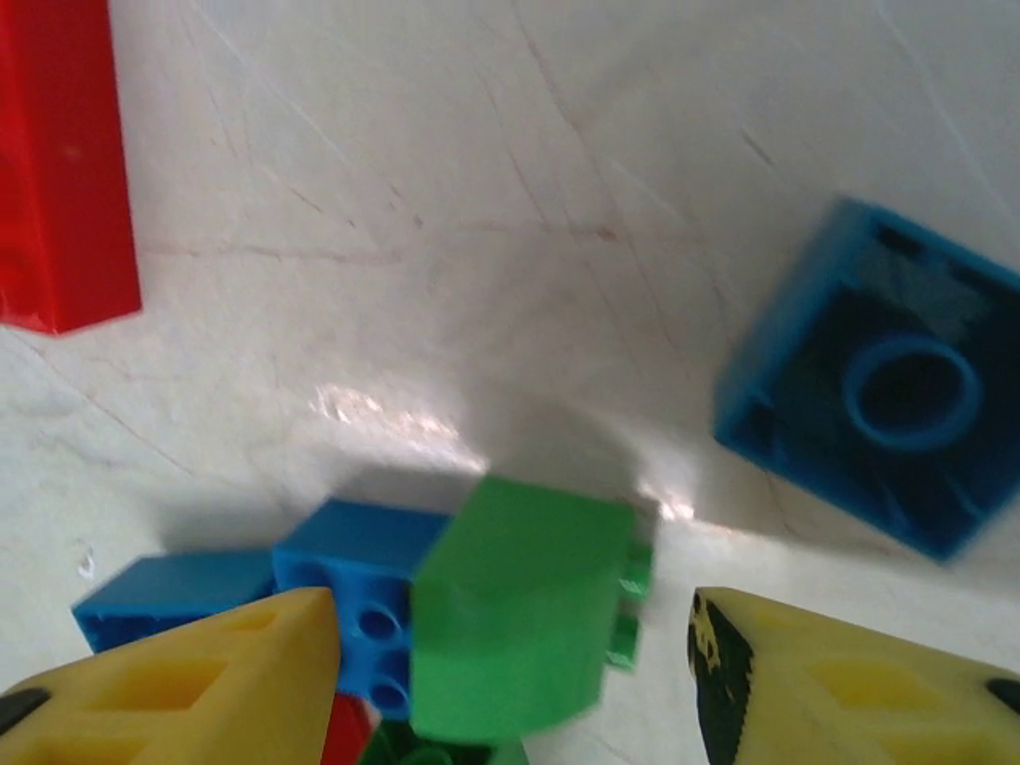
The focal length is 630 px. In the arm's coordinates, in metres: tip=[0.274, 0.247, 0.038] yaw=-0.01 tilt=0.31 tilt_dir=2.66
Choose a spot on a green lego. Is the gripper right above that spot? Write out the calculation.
Green lego: at (518, 598)
Where the gripper would land: (512, 620)
Offset right in the image: about 0.001 m
Offset up in the image: about 0.004 m
Image right, in the arm's axes = (cos(yaw), sin(yaw)) = (cos(-0.01), sin(-0.01)) = (1.000, -0.010)
Image up, in the arm's axes = (-sin(yaw), cos(yaw)) = (0.010, 1.000)
Move = offset right * image right + offset up * image up = 0.001 * (1.000, -0.010) + 0.004 * (0.010, 1.000) = (0.001, 0.004) m
Goal = tip + move = (0.274, 0.247) + (0.001, 0.004) = (0.275, 0.251) m
Distance to move = sqrt(0.001^2 + 0.004^2) = 0.004 m
Lined up (within 0.02 m)? 0.004 < 0.02, so yes
